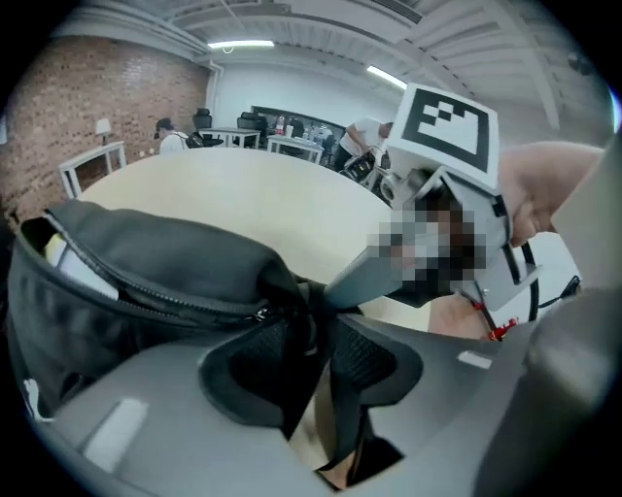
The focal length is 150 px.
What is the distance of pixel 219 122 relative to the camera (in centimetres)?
279.0

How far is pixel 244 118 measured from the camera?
2.635 metres

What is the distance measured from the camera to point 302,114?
297.9cm

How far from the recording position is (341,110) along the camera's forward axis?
9.376 feet

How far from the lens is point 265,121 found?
3091 mm

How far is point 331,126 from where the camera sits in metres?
3.204

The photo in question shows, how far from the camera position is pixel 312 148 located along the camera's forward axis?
176.3cm

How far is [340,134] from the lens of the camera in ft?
10.965

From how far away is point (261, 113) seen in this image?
114.45 inches
